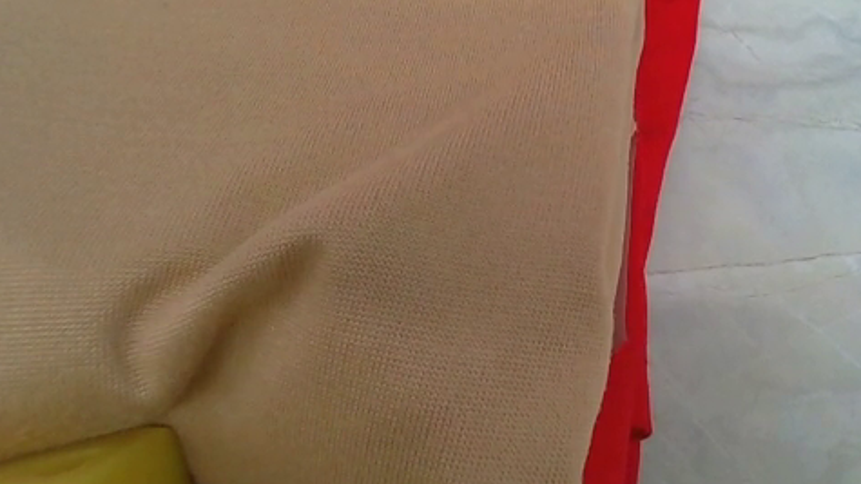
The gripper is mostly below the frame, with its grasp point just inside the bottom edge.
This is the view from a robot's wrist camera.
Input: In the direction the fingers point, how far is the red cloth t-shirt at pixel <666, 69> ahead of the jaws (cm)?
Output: around 10.7 centimetres
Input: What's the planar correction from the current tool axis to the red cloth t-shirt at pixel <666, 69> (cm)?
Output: right 3.2 centimetres / up 2.3 centimetres
